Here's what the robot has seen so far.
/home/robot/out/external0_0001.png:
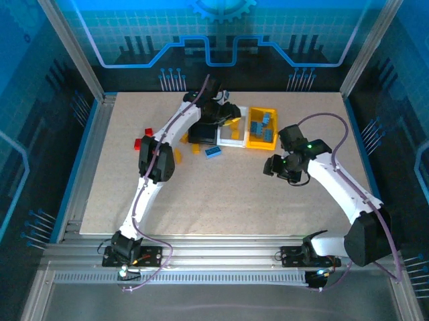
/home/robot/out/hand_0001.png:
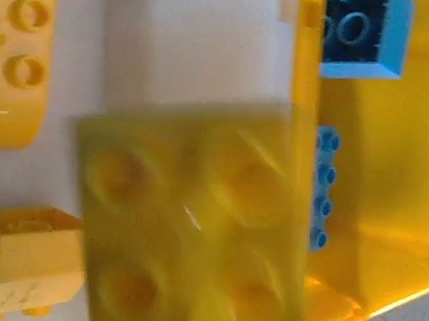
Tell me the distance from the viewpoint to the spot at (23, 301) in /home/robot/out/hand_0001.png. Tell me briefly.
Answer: 14.6 cm, roughly.
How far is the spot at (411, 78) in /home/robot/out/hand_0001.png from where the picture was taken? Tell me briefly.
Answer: Somewhere near 22.4 cm.
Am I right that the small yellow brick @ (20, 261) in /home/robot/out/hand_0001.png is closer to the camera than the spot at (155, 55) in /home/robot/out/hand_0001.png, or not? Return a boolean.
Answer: True
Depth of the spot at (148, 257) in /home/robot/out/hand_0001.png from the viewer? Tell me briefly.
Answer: 7.5 cm.
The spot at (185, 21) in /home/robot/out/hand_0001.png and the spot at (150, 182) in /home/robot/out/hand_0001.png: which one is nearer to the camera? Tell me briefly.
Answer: the spot at (150, 182) in /home/robot/out/hand_0001.png
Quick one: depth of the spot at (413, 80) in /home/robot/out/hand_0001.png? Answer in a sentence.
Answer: It's roughly 22.3 cm from the lens.
